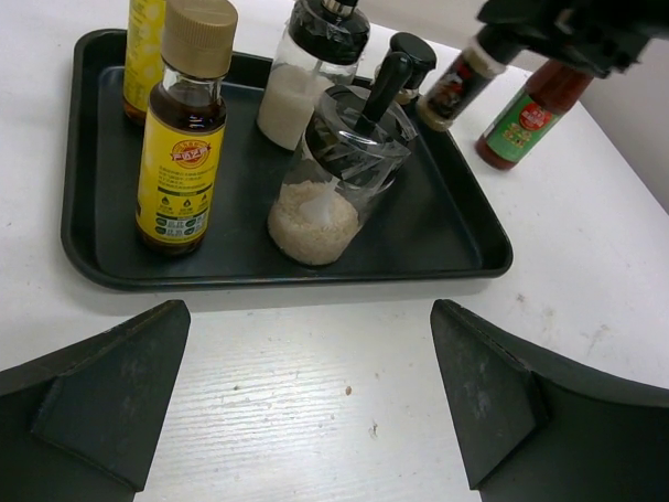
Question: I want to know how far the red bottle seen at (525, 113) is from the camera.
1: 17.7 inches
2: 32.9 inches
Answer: 1

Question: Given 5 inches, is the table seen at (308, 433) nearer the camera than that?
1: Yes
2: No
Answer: 2

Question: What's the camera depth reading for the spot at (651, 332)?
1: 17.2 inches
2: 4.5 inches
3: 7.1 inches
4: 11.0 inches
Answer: 1

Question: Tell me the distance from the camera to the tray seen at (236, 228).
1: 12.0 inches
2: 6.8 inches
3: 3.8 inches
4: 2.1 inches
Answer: 1

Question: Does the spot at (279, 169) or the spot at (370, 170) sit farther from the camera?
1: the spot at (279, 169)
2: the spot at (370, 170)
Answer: 1

